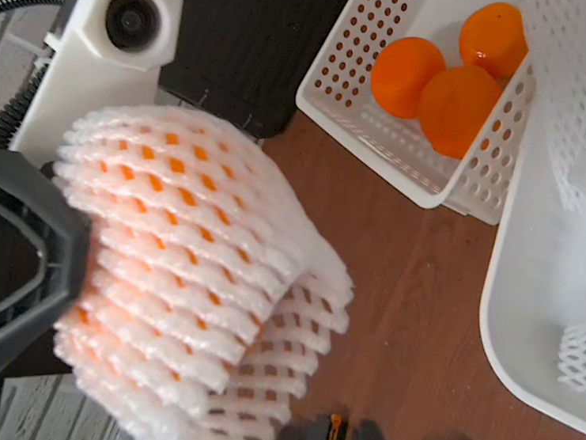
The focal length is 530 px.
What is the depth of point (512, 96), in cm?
36.6
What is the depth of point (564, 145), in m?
0.341
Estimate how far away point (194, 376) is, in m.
0.105
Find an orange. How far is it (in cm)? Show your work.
Position in the image: (412, 59)
Edges: (382, 108), (425, 40)
Size in the image = sqrt((425 - 382)**2 + (108 - 40)**2) = 80 px
True size ~ 7.1 cm
Distance = focal length * true size / size in the image = 530 * 7.1 / 80 = 47.0 cm
